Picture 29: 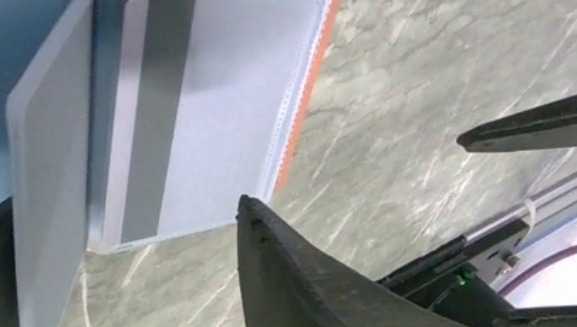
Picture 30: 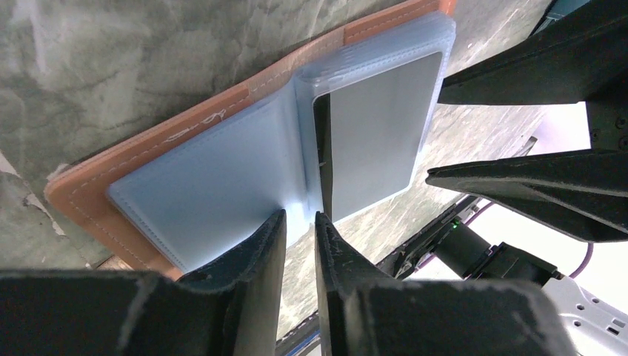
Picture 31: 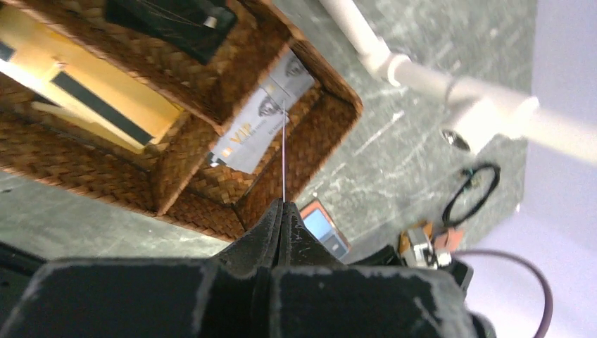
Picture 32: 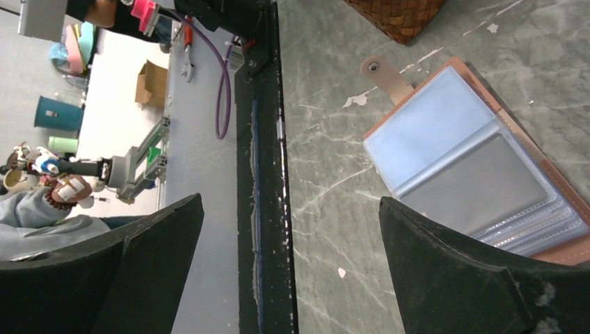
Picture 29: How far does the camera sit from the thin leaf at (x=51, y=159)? 121 mm
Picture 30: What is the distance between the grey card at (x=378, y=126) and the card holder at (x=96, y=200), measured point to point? 98 mm
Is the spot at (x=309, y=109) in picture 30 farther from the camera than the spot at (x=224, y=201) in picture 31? no
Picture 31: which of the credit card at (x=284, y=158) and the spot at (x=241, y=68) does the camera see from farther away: the credit card at (x=284, y=158)
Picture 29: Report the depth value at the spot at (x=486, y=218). 484 mm
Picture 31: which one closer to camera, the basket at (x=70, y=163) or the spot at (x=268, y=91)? the basket at (x=70, y=163)
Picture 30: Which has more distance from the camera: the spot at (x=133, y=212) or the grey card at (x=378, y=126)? the grey card at (x=378, y=126)
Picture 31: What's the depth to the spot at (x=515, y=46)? 489 mm
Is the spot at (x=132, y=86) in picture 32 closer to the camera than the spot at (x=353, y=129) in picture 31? no
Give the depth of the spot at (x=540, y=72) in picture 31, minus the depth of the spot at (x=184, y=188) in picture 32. -141 mm
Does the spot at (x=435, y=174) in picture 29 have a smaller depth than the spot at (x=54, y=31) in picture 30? no
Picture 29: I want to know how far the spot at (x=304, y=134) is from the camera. 253 mm
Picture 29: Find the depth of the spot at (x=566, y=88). 421 mm
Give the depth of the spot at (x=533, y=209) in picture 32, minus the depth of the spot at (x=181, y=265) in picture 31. 135 mm
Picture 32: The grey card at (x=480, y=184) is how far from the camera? 195 mm
